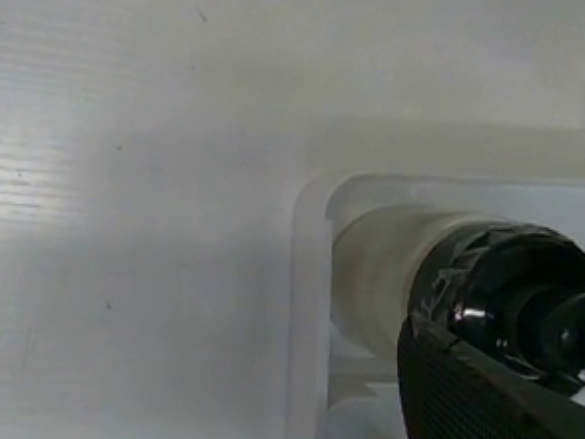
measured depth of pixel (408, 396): 0.140 m
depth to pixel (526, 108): 0.362 m
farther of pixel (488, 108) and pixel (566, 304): pixel (488, 108)
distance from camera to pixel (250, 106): 0.332 m
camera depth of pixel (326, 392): 0.340 m
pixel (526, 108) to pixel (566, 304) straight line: 0.170 m
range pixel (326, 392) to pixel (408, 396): 0.205 m
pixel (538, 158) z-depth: 0.364 m
